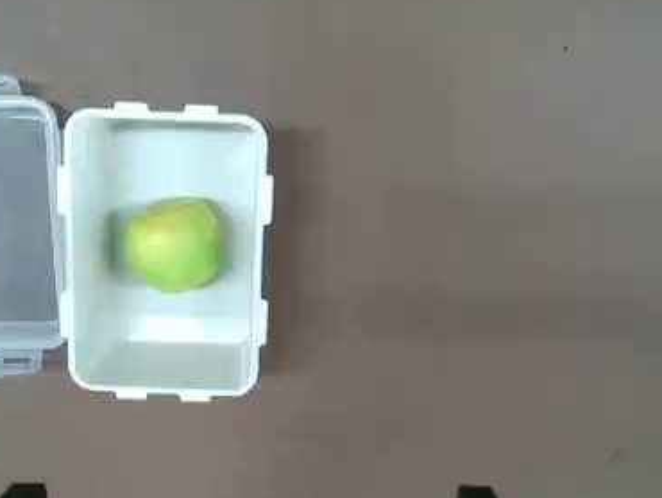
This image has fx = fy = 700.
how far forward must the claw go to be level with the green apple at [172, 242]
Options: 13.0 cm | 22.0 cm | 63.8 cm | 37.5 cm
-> 37.5 cm
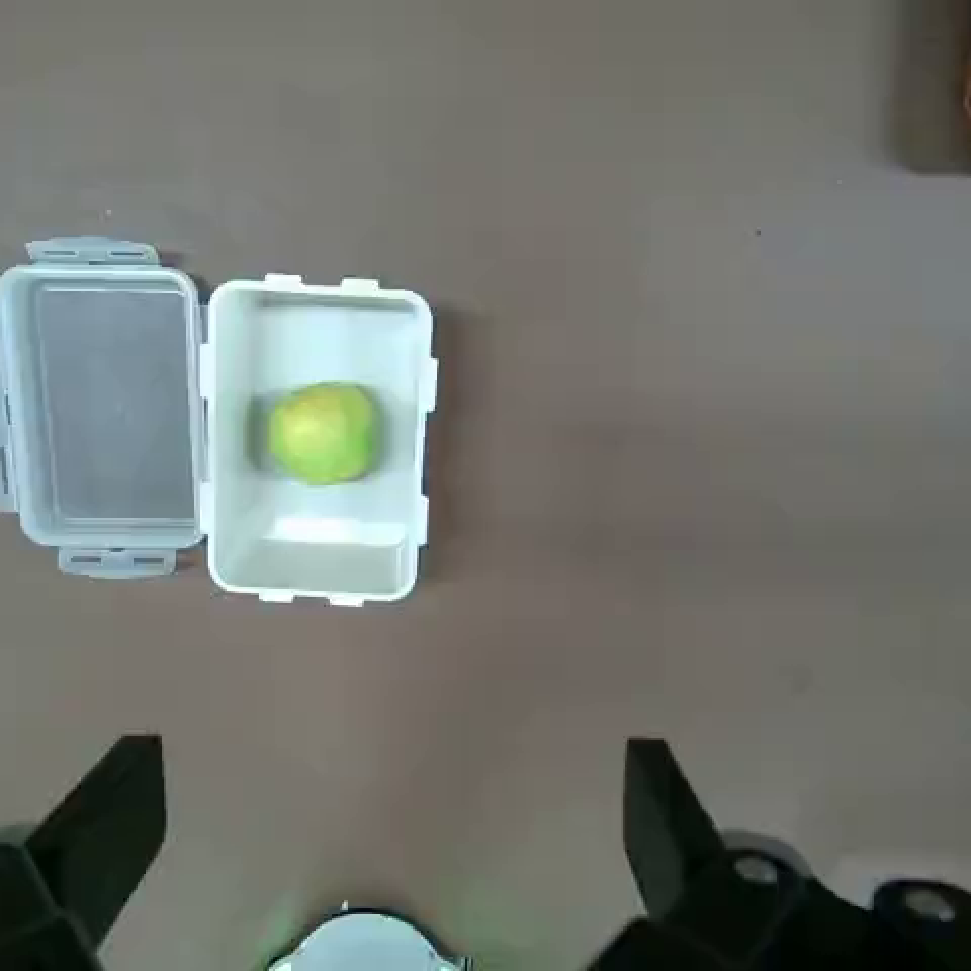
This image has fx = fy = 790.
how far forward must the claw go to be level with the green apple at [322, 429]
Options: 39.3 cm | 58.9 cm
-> 39.3 cm
